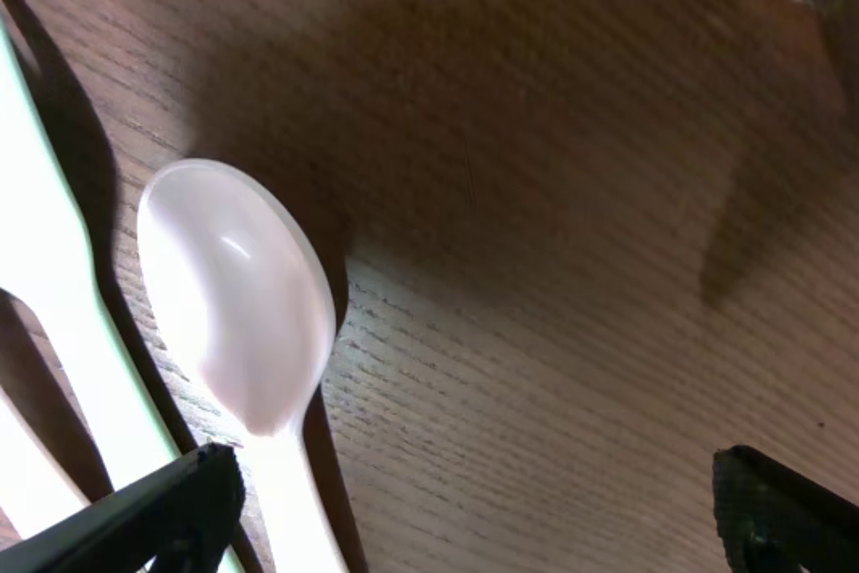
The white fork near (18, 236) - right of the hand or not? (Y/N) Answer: N
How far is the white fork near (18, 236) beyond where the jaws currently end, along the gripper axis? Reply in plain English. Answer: To be level with the white fork near (18, 236), the gripper must still advance 1.2 cm.
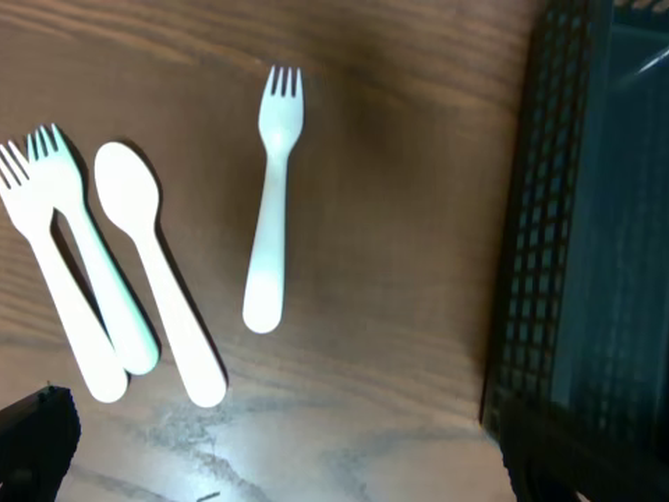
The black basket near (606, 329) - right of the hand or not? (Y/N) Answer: Y
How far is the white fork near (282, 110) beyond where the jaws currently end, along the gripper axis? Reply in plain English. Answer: To be level with the white fork near (282, 110), the gripper must still advance 20.5 cm.
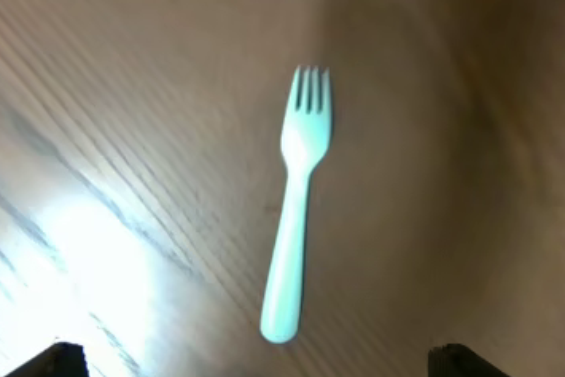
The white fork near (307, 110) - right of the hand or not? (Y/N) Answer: Y
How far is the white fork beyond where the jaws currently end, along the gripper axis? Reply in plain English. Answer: To be level with the white fork, the gripper must still advance 20.3 cm.
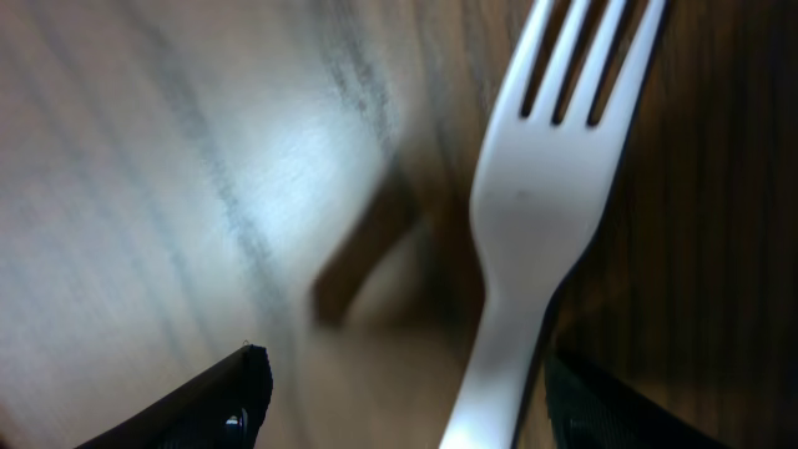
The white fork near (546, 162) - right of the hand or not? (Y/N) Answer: Y
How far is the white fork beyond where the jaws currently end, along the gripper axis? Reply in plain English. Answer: To be level with the white fork, the gripper must still advance 1.1 cm.
